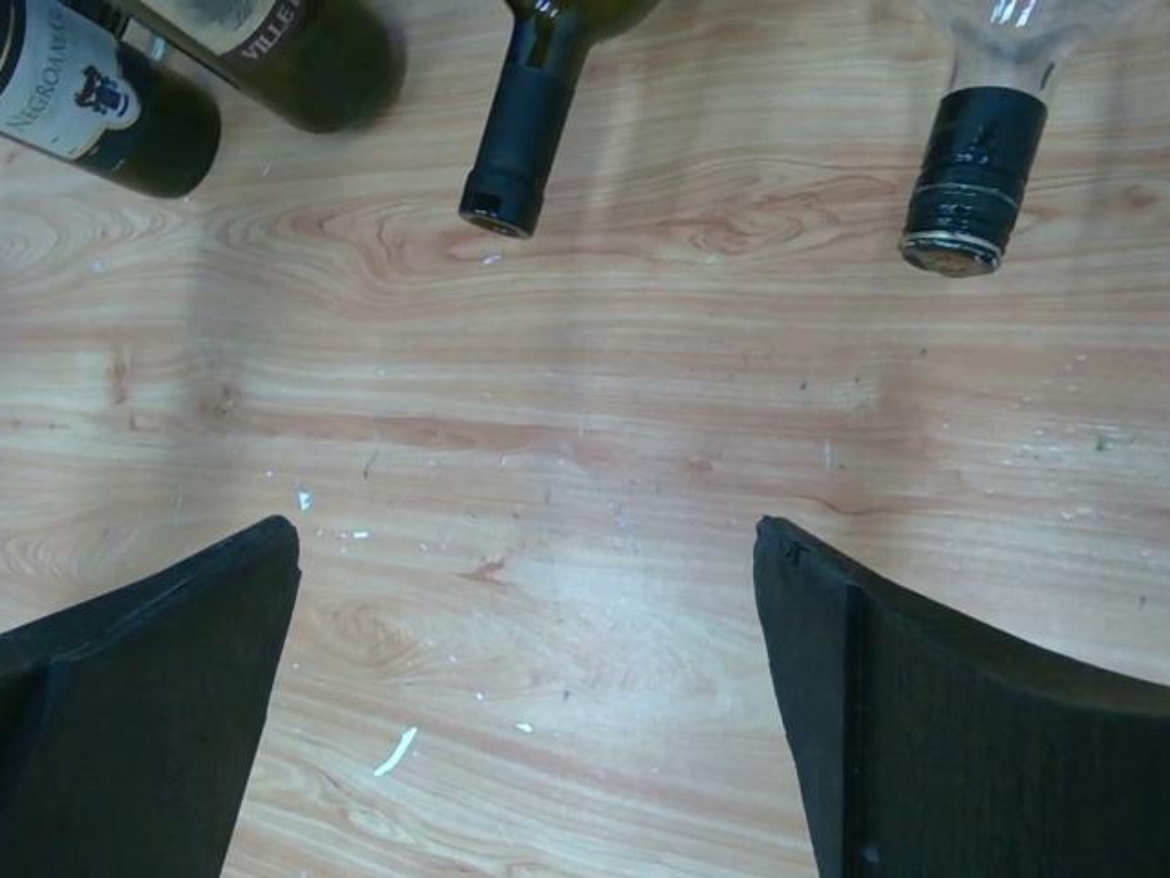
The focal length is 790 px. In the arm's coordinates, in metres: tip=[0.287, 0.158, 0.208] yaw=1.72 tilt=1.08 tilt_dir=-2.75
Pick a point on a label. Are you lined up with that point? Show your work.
Label: at (17, 72)
Where the gripper would land if lowered straight down: (734, 551)
Gap right in the picture ≈ -0.298 m
Gap up in the picture ≈ 0.220 m
Picture right, in the arm's axes = (cos(yaw), sin(yaw)) = (cos(1.72), sin(1.72)) = (-0.149, 0.989)
Picture up, in the arm's axes = (-sin(yaw), cos(yaw)) = (-0.989, -0.149)
Move = gap right × picture right + gap up × picture up = -0.298 × (-0.149, 0.989) + 0.220 × (-0.989, -0.149) = (-0.173, -0.328) m
Target = tip + move = (0.287, 0.158) + (-0.173, -0.328) = (0.114, -0.170) m
Length of the move = √((-0.173)² + (-0.328)²) = 0.371 m
Lined up (within 0.02 m)? 0.371 ≥ 0.02, so no
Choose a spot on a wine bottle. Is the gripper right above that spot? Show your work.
Wine bottle: at (549, 64)
Where the gripper would land if lowered straight down: (734, 551)
Gap right in the picture ≈ -0.039 m
Gap up in the picture ≈ 0.170 m
Picture right, in the arm's axes = (cos(yaw), sin(yaw)) = (cos(1.72), sin(1.72)) = (-0.149, 0.989)
Picture up, in the arm's axes = (-sin(yaw), cos(yaw)) = (-0.989, -0.149)
Move = gap right × picture right + gap up × picture up = -0.039 × (-0.149, 0.989) + 0.170 × (-0.989, -0.149) = (-0.162, -0.064) m
Target = tip + move = (0.287, 0.158) + (-0.162, -0.064) = (0.125, 0.094) m
Length of the move = √((-0.162)² + (-0.064)²) = 0.174 m
Lined up (within 0.02 m)? 0.174 ≥ 0.02, so no
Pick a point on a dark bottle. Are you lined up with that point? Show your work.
Dark bottle: at (308, 53)
Where the gripper would land if lowered straight down: (734, 551)
Gap right in the picture ≈ -0.169 m
Gap up in the picture ≈ 0.223 m
Picture right, in the arm's axes = (cos(yaw), sin(yaw)) = (cos(1.72), sin(1.72)) = (-0.149, 0.989)
Picture up, in the arm's axes = (-sin(yaw), cos(yaw)) = (-0.989, -0.149)
Move = gap right × picture right + gap up × picture up = -0.169 × (-0.149, 0.989) + 0.223 × (-0.989, -0.149) = (-0.195, -0.200) m
Target = tip + move = (0.287, 0.158) + (-0.195, -0.200) = (0.092, -0.042) m
Length of the move = √((-0.195)² + (-0.200)²) = 0.279 m
Lined up (within 0.02 m)? 0.279 ≥ 0.02, so no
